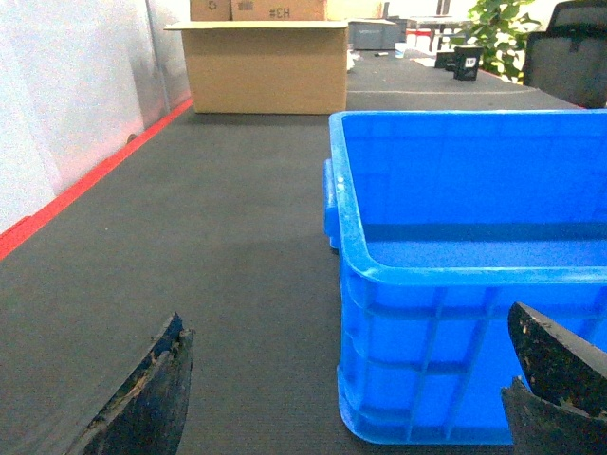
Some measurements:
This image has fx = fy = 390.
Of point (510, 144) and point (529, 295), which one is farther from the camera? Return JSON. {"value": "point (510, 144)"}
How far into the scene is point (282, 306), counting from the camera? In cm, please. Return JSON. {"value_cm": 42.2}
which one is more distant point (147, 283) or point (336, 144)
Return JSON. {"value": "point (147, 283)"}
